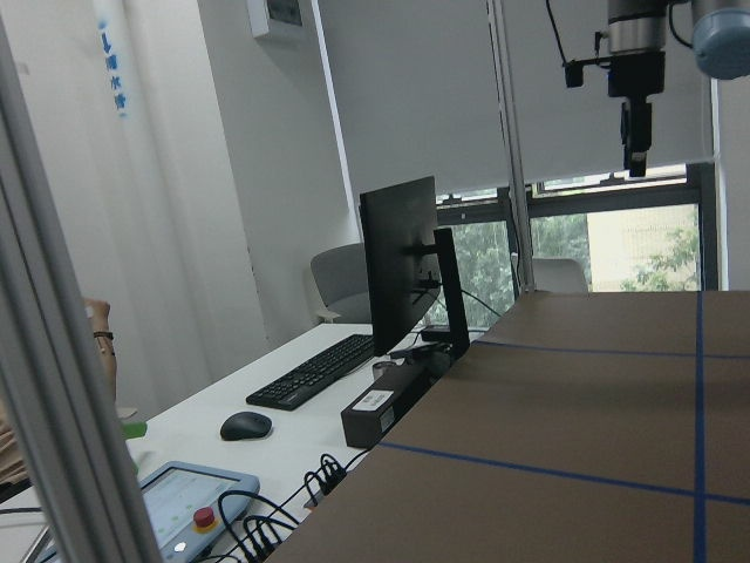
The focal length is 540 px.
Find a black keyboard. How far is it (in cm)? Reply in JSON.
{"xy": [349, 352], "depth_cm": 135.3}
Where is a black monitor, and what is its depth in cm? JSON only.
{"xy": [410, 255], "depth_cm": 116.4}
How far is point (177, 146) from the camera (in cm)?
231.6
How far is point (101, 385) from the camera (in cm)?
39.2
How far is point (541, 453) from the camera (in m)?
0.677
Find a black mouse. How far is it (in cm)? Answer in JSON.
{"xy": [246, 425], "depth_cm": 104.8}
